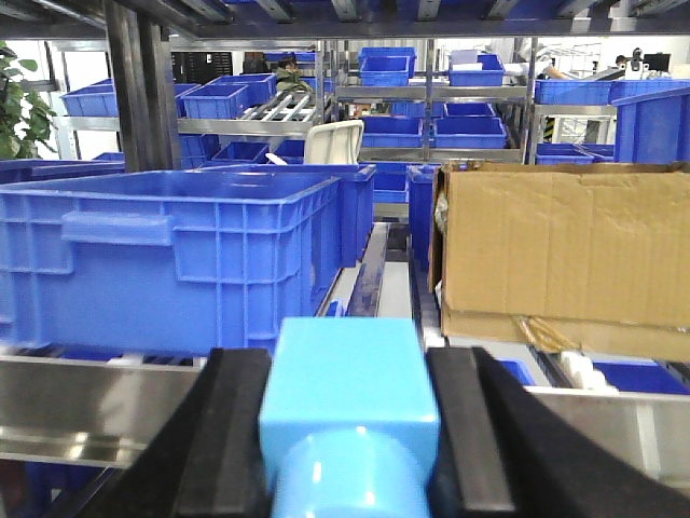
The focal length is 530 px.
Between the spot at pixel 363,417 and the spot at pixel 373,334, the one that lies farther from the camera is the spot at pixel 373,334.
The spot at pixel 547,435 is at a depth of 82 millimetres.
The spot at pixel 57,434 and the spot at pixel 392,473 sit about 492 millimetres from each other.
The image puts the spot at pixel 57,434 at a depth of 476 millimetres.
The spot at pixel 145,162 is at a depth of 1182 millimetres.
